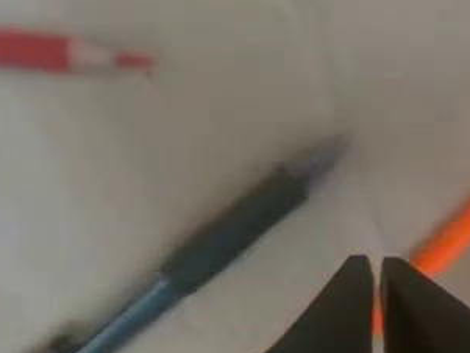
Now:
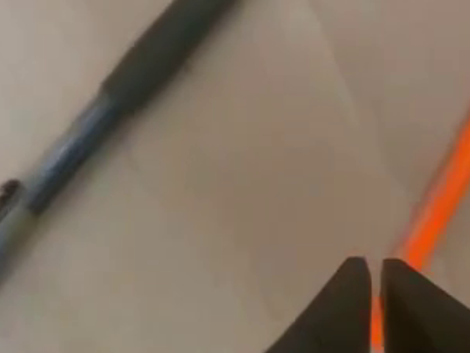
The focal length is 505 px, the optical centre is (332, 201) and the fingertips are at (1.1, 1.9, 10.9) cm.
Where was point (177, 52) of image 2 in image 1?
[238, 243]
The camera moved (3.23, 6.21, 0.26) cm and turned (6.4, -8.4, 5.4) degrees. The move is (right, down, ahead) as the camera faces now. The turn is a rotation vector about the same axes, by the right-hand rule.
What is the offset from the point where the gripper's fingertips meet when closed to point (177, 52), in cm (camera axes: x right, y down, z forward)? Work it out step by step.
Match in image 1: (238, 243)
Lens distortion: small
Without the rotation = (238, 243) rotated by (-6.4, 8.4, -5.4) degrees = (319, 305)
Disparity in y = 305 - 52 = 253 px
Pixels from centre = 305 - 201 = 104 px
Depth = (focal length * move down - pixels from centre * move ahead) / disparity = (505 * 6.21 - 104 * 0.26) / 253 = (3136.05 - 27.04) / 253 = 3109.01 / 253 = 12.3 cm
Right of the camera = (x - centre x) * depth / focal length = (177 - 332) * 12.3 / 505 = -3.8 cm
Down from the camera = (y - centre y) * depth / focal length = (52 - 201) * 12.3 / 505 = -3.6 cm
From the fingertips = (right, down, depth) - fingertips = (-3.8, -3.6, 12.3) - (1.1, 1.9, 10.9) = (-4.9, -5.5, 1.4) cm
Between the fingers? no
